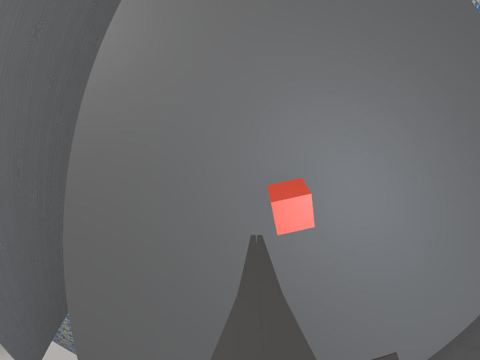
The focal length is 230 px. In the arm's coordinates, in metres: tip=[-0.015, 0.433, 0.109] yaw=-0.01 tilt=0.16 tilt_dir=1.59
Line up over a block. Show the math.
Block: at (291, 206)
Spot straight below the gripper: (252, 195)
Error right in the image ≈ 0.030 m
Error up in the image ≈ 0.007 m, ignoring height (the point only appears below the landing spot because of the viewpoint)
Image right, in the arm's axes = (cos(yaw), sin(yaw)) = (cos(-0.01), sin(-0.01)) = (1.000, -0.010)
Image up, in the arm's axes = (-sin(yaw), cos(yaw)) = (0.010, 1.000)
Move = error right * image right + error up * image up = 0.030 * (1.000, -0.010) + 0.007 * (0.010, 1.000) = (0.030, 0.007) m
Goal = tip + move = (-0.015, 0.433) + (0.030, 0.007) = (0.015, 0.440) m
Distance to move = sqrt(0.030^2 + 0.007^2) = 0.031 m
Lined up already (within 0.02 m)? 0.031 >= 0.02, so no
